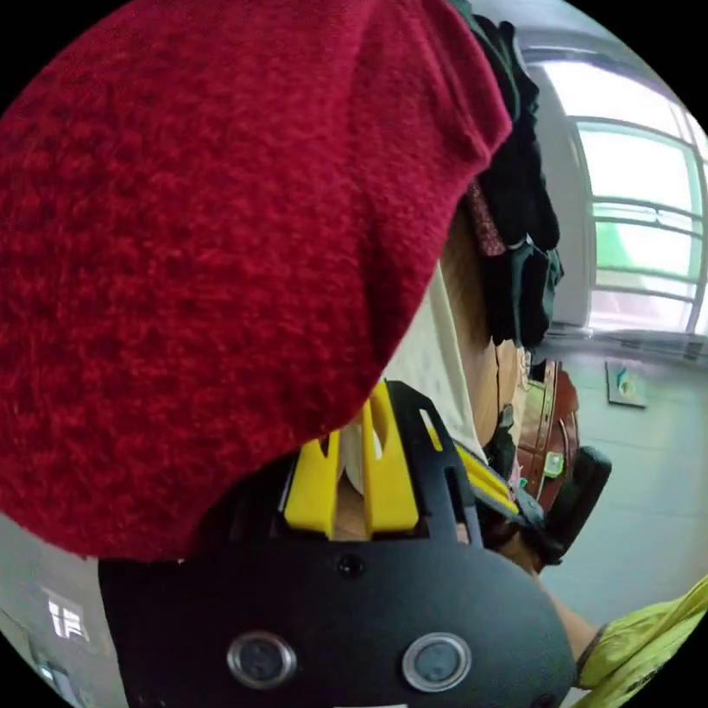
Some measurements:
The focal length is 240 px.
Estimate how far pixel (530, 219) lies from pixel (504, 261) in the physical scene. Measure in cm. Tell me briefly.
Pixel (504, 261) and pixel (530, 219) are 13.2cm apart.

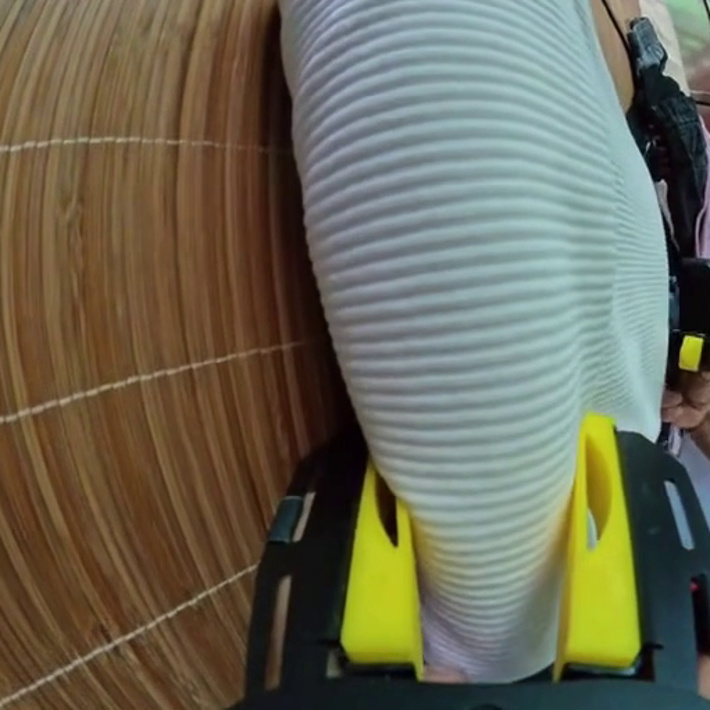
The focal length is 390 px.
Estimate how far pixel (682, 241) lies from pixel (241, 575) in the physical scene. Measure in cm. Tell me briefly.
Pixel (241, 575) and pixel (682, 241) are 89.6cm apart.

